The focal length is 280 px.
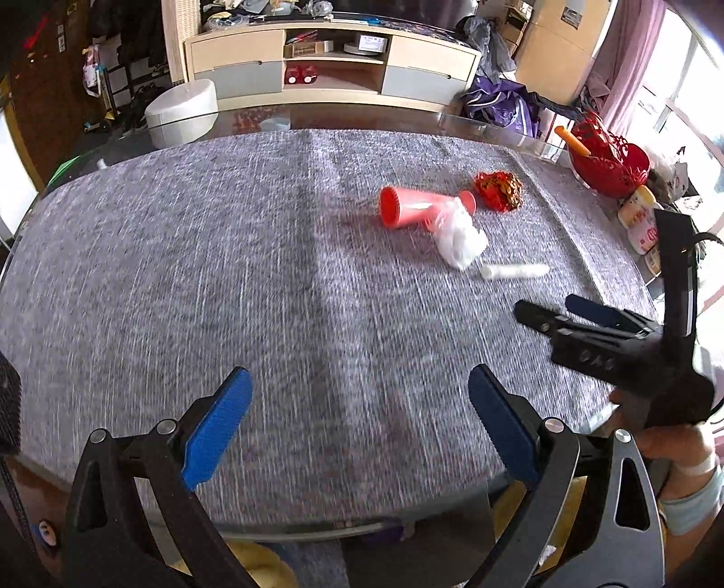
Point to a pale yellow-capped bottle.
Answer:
(640, 217)

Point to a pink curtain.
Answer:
(634, 68)

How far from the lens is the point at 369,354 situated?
0.181m

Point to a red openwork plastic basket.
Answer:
(611, 163)

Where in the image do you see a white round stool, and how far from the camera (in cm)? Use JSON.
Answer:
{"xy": [183, 111], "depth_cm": 72.5}

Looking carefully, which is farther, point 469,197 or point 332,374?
point 469,197

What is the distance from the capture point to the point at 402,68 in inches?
41.83

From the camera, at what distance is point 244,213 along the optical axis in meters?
0.230

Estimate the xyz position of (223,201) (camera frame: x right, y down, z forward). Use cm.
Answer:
(-13.4, -8.5, 23.4)

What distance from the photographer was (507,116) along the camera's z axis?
1.156m

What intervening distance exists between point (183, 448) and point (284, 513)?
104 millimetres

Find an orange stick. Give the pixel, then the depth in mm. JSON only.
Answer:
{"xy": [573, 139], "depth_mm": 352}

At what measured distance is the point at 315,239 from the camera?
0.221 metres

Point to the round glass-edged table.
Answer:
[457, 123]

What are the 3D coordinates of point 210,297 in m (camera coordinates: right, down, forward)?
(-0.112, 0.005, 0.184)

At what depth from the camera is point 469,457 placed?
5.93 inches

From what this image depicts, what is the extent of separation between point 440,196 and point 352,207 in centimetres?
8.2

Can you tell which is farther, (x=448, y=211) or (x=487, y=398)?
(x=448, y=211)

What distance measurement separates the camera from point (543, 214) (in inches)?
11.92

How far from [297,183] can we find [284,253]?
88 millimetres

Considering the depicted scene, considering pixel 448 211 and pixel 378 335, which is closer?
pixel 378 335

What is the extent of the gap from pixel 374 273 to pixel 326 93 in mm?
1385

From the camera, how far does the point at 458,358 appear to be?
188 millimetres
